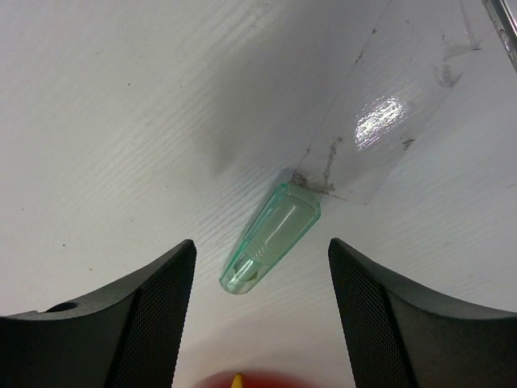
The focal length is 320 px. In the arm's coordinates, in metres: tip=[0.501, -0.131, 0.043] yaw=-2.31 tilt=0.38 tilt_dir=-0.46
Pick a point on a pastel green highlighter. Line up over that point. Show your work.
Pastel green highlighter: at (271, 236)
Going straight down, the gripper lands at: (266, 214)
Error right in the image ≈ 0.002 m
Error up in the image ≈ -0.013 m
Image right, in the arm's axes = (cos(yaw), sin(yaw)) = (cos(-2.31), sin(-2.31)) = (-0.674, -0.739)
Image up, in the arm's axes = (-sin(yaw), cos(yaw)) = (0.739, -0.674)
Move = error right × image right + error up × image up = 0.002 × (-0.674, -0.739) + (-0.013) × (0.739, -0.674) = (-0.011, 0.007) m
Target = tip + move = (0.501, -0.131) + (-0.011, 0.007) = (0.490, -0.124) m
Length of the move = √((-0.011)² + 0.007²) = 0.013 m
Lined up before moving (within 0.02 m)? 0.013 < 0.02, so yes
